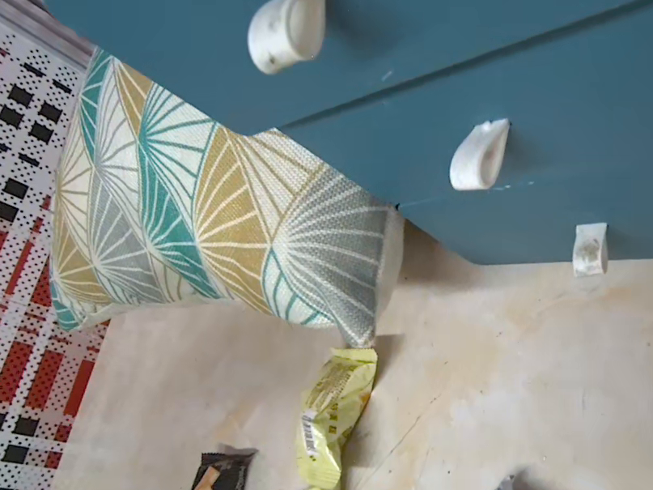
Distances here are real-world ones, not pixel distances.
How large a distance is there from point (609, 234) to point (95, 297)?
42.8cm

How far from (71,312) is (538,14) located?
51.8 centimetres

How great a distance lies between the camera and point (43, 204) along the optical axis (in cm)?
82.8

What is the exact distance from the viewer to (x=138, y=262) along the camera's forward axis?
0.439 meters

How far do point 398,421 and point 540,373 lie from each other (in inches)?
3.84

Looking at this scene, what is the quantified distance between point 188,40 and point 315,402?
20.6cm

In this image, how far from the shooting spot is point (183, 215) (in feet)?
1.176

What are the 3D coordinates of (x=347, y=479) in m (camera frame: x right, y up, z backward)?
(0.015, -0.135, -0.331)

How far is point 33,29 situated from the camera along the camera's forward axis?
0.838 m

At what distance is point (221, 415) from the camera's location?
0.476 meters

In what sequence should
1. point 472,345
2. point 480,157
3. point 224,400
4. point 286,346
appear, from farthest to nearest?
1. point 224,400
2. point 286,346
3. point 472,345
4. point 480,157

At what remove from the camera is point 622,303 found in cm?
23.4

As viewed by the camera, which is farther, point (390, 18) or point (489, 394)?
point (489, 394)

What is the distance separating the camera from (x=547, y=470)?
0.230m

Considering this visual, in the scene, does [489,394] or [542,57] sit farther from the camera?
[489,394]

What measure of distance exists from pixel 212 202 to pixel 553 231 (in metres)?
0.186

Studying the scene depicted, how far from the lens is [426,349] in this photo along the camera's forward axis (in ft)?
1.056

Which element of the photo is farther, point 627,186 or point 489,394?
point 489,394

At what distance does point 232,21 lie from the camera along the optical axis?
0.170m

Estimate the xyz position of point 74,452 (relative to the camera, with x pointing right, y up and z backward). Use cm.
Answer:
(-27.6, -22.4, -68.8)

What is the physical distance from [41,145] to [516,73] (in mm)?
808

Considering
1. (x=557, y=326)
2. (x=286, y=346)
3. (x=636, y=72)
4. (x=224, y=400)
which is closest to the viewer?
(x=636, y=72)

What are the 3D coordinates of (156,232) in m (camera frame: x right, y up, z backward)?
(-0.106, 0.005, -0.401)
